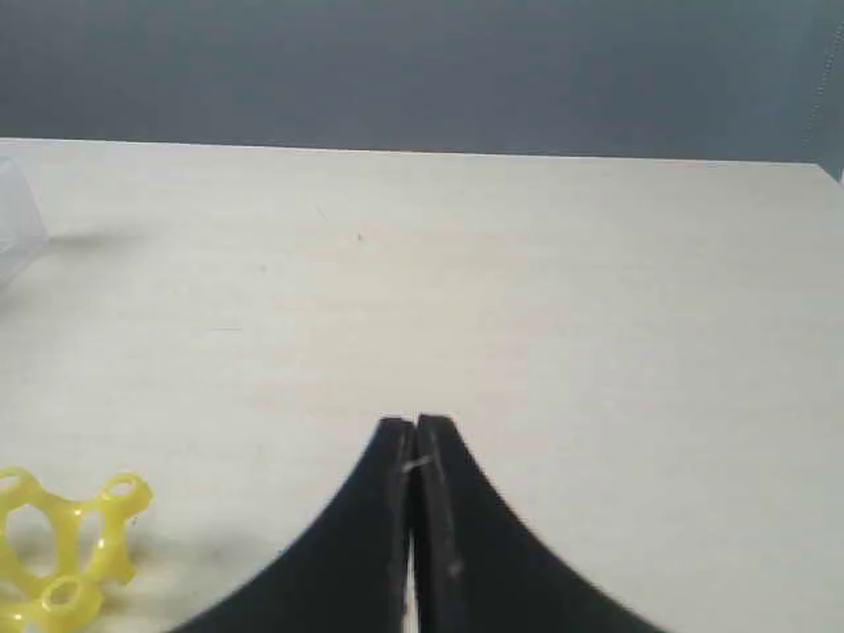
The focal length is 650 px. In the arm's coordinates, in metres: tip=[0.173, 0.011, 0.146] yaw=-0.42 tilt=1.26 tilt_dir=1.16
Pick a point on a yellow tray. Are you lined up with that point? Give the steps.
Yellow tray: at (66, 546)
Where the gripper would land, going straight down: below the image
Offset right in the image ≈ -0.154 m
Offset up in the image ≈ 0.081 m
Image right, in the arm's axes = (cos(yaw), sin(yaw)) = (cos(-0.42), sin(-0.42)) = (0.913, -0.408)
Image up, in the arm's axes = (-sin(yaw), cos(yaw)) = (0.408, 0.913)
Move = offset right × image right + offset up × image up = -0.154 × (0.913, -0.408) + 0.081 × (0.408, 0.913) = (-0.108, 0.137) m
Goal = tip + move = (0.173, 0.011) + (-0.108, 0.137) = (0.065, 0.148) m
Distance to move = √((-0.108)² + 0.137²) = 0.174 m
Lined up (within 0.02 m)? 0.174 ≥ 0.02, so no
